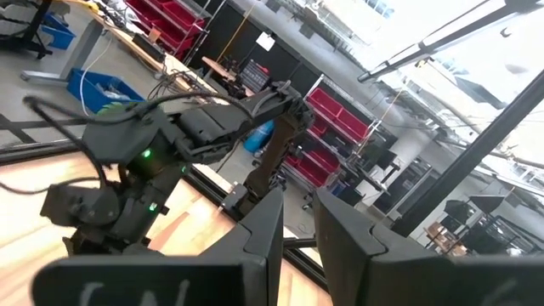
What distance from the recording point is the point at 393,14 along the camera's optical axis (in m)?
3.47

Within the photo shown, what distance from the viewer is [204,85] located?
2390 mm

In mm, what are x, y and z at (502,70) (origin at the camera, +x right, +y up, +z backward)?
(2669, 989, -3179)

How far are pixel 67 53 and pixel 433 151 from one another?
514.4 centimetres

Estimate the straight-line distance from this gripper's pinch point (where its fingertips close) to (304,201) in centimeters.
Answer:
423.8

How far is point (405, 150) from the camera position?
4.43 meters

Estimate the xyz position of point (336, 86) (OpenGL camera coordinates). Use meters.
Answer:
(1.030, 1.154, -4.573)

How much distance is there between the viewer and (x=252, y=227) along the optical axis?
0.07 metres

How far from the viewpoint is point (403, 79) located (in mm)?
4345

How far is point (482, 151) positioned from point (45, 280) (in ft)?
2.71

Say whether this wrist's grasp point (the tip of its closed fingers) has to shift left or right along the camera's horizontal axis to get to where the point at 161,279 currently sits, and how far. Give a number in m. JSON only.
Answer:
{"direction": "left", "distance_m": 0.024}

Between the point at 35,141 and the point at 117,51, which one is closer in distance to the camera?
the point at 35,141

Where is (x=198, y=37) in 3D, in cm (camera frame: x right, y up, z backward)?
(-130.3, 202.6, -470.9)

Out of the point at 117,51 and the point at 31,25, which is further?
the point at 117,51

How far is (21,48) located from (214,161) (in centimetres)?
316.5

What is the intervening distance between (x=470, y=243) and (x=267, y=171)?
500.8 centimetres

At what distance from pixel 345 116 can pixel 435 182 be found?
13.143ft

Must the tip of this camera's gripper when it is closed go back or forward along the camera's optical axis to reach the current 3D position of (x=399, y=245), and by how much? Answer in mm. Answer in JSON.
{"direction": "back", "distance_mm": 47}

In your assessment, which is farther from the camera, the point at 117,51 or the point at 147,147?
the point at 117,51

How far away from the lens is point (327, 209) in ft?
0.28

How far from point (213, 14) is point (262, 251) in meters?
5.32

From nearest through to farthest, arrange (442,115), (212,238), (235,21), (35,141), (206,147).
(206,147), (212,238), (35,141), (442,115), (235,21)

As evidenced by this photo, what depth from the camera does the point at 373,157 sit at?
4241 mm

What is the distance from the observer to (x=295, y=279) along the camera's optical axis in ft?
2.40

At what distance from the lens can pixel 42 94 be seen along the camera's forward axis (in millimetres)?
2172

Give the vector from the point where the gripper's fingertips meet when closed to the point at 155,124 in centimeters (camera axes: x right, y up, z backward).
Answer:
(-13.0, 5.1, -16.8)

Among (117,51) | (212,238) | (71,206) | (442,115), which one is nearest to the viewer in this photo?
(71,206)
